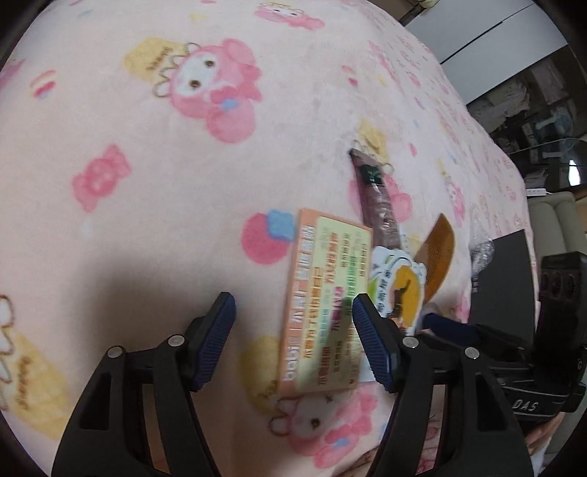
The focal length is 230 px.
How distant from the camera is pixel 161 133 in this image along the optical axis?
0.275ft

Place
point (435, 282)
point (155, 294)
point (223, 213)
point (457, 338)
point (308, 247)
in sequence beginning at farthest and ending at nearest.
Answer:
point (435, 282), point (457, 338), point (308, 247), point (223, 213), point (155, 294)

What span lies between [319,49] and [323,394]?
27.2 cm

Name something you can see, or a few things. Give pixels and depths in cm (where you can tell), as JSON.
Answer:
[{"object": "cream cushioned seat", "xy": [554, 217]}, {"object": "orange card", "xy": [325, 301], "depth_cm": 11.6}, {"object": "cluttered shelf", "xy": [528, 110]}, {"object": "soft pink fleece blanket", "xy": [154, 235], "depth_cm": 7.9}]

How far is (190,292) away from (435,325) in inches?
7.46

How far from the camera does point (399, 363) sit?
0.07 meters

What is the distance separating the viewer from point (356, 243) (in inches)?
5.37

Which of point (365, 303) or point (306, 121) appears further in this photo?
point (306, 121)

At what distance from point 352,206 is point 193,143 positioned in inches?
4.02

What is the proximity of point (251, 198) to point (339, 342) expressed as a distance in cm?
9.1

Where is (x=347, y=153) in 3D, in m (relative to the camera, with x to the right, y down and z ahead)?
(0.040, -0.062, 0.150)

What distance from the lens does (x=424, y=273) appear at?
0.16 metres

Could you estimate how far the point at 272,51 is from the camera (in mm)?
129

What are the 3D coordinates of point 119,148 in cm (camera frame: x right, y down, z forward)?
(-7.5, -4.0, 7.1)

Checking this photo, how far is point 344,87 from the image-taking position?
16.3 cm

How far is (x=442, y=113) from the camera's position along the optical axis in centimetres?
36.8

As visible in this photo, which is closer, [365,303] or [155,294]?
[155,294]

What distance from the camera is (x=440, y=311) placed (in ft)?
0.60
